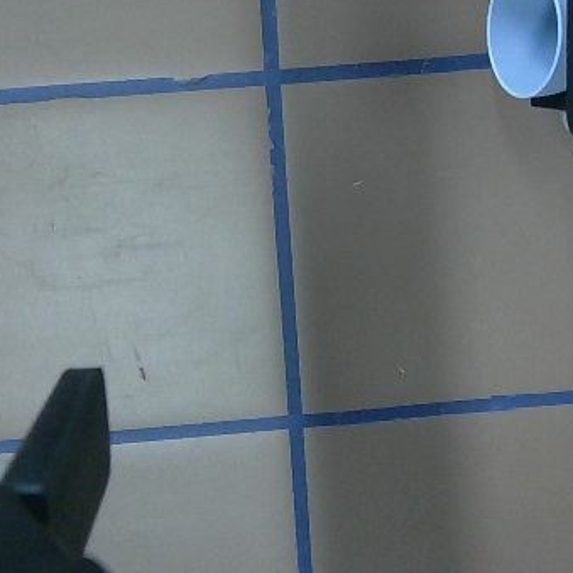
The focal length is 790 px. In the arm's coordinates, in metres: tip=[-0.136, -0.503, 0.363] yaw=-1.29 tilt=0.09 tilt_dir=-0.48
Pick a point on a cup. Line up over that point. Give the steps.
Cup: at (529, 31)
Spot straight below the gripper: (283, 172)
Error right in the picture ≈ 0.137 m
Error up in the picture ≈ 0.084 m
Picture right, in the arm's axes = (cos(yaw), sin(yaw)) = (cos(-1.29), sin(-1.29)) = (0.277, -0.961)
Picture up, in the arm's axes = (-sin(yaw), cos(yaw)) = (0.961, 0.277)
Move = error right · picture right + error up · picture up = 0.137 · (0.277, -0.961) + 0.084 · (0.961, 0.277) = (0.119, -0.108) m
Goal = tip + move = (-0.136, -0.503) + (0.119, -0.108) = (-0.017, -0.611) m
Length of the move = √(0.119² + (-0.108)²) = 0.161 m
Lined up to begin with (within 0.02 m)? 0.161 ≥ 0.02, so no
